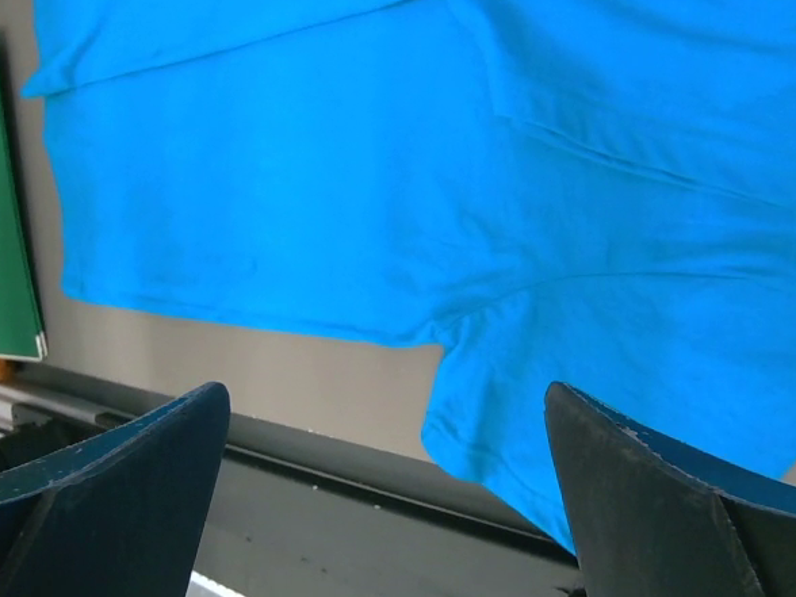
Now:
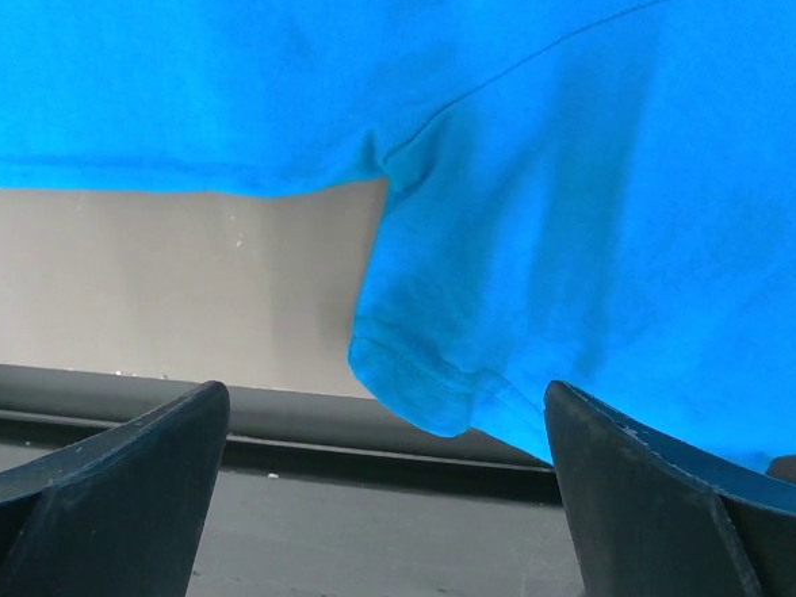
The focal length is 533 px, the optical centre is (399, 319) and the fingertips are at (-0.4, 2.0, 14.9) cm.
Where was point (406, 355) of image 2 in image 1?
[443, 431]
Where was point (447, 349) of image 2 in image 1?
[460, 429]
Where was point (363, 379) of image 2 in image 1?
[422, 442]
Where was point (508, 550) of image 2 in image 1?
[510, 582]
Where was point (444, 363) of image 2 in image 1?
[459, 436]
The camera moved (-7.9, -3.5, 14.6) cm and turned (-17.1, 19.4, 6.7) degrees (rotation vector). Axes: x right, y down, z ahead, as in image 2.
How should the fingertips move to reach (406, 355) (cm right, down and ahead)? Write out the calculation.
Same point in image 1: (443, 431)
Lens distortion: small
Without the rotation = (443, 431) rotated by (17.1, -19.4, -6.7) degrees = (263, 275)
Disparity in x = 263 - 406 = -143 px
Pixels from centre = 263 - 399 = -136 px
Depth = (focal length * move right - pixels from centre * move ahead) / disparity = (533 * (-7.9) - (-136) * 14.6) / (-143) = (-4210.7 - (-1985.6)) / (-143) = -2225.1 / (-143) = 15.6 cm
Right of the camera = (x - centre x) * depth / focal length = (406 - 399) * 15.6 / 533 = 0.2 cm
Down from the camera = (y - centre y) * depth / focal length = (355 - 319) * 15.6 / 533 = 1.1 cm
Offset = (right, down, depth) - fingertips = (0.2, 1.1, 15.6) - (-0.4, 2.0, 14.9) = (0.6, -0.9, 0.7) cm
Between the fingers? maybe
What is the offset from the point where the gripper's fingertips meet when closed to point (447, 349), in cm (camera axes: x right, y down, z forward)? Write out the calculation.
Same point in image 1: (460, 429)
Lens distortion: small
Without the rotation = (460, 429) rotated by (17.1, -19.4, -6.7) degrees = (280, 270)
Disparity in x = 280 - 447 = -167 px
Pixels from centre = 280 - 399 = -119 px
Depth = (focal length * move right - pixels from centre * move ahead) / disparity = (533 * (-7.9) - (-119) * 14.6) / (-167) = (-4210.7 - (-1737.4)) / (-167) = -2473.3 / (-167) = 14.8 cm
Right of the camera = (x - centre x) * depth / focal length = (447 - 399) * 14.8 / 533 = 1.3 cm
Down from the camera = (y - centre y) * depth / focal length = (349 - 319) * 14.8 / 533 = 0.8 cm
Offset = (right, down, depth) - fingertips = (1.3, 0.8, 14.8) - (-0.4, 2.0, 14.9) = (1.7, -1.2, -0.1) cm
Between the fingers? maybe
